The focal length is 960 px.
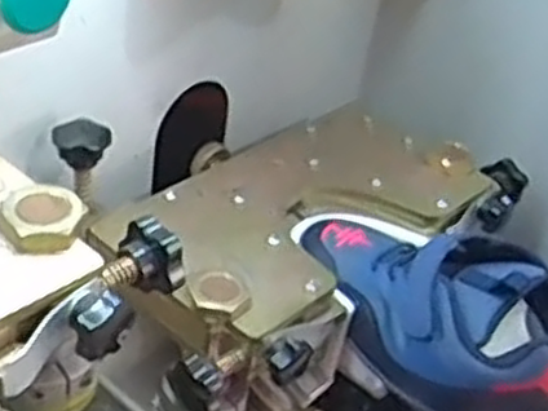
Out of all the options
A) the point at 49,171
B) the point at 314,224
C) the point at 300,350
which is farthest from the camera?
the point at 314,224

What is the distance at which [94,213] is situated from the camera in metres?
0.608

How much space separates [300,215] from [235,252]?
9.6cm

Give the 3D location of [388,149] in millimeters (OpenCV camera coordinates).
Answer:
(88, -44, 754)

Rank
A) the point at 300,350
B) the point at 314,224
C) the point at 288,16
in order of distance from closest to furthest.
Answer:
the point at 300,350
the point at 314,224
the point at 288,16

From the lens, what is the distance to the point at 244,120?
2.530ft

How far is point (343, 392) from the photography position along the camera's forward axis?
0.694m

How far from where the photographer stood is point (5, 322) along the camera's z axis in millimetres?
375

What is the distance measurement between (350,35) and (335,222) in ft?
0.706

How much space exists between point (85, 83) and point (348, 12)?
0.892 ft

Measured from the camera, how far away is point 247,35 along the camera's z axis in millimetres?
733

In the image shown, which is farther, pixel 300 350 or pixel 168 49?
pixel 168 49

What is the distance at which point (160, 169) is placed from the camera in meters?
0.717

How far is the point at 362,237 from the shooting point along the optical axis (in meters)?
0.659

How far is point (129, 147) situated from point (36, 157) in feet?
0.300

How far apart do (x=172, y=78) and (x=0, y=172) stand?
0.264m

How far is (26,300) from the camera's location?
0.382 m

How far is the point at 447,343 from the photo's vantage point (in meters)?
0.562

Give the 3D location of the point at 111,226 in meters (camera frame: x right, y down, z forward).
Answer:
(-0.104, 0.014, 0.606)

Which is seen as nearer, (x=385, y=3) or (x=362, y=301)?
(x=362, y=301)

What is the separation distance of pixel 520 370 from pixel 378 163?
23.1cm

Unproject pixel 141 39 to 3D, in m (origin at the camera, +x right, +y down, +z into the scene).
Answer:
(-0.089, -0.111, 0.635)

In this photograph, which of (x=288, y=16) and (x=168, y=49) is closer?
(x=168, y=49)
